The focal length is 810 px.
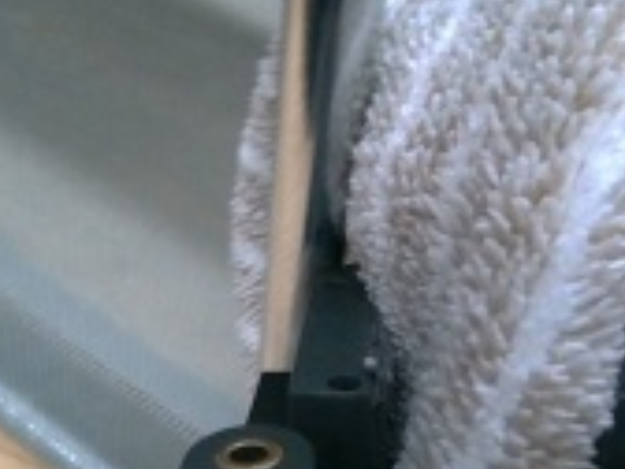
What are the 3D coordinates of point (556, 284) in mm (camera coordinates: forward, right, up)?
(67, 21, -4)

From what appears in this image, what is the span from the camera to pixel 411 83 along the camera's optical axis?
0.292ft

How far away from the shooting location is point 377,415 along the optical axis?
0.079 meters

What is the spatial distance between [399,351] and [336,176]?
0.024 metres

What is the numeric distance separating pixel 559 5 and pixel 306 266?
0.044 metres

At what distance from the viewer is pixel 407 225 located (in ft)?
0.283

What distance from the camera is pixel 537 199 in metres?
0.070

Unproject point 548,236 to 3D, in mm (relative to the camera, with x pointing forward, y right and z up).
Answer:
(69, 21, 0)

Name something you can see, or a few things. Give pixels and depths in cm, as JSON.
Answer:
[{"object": "towel", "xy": [533, 214], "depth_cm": 7.0}]

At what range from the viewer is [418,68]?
0.089m

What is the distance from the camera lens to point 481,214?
7.5 centimetres

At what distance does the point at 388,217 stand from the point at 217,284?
155 mm

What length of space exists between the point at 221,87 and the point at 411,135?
0.789 feet

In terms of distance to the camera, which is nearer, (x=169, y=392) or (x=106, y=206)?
(x=169, y=392)

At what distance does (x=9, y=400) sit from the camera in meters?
0.200

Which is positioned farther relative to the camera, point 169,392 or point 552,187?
point 169,392

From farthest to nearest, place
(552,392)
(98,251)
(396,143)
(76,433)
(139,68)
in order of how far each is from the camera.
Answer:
(139,68) > (98,251) > (76,433) > (396,143) > (552,392)

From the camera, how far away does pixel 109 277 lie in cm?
23.5
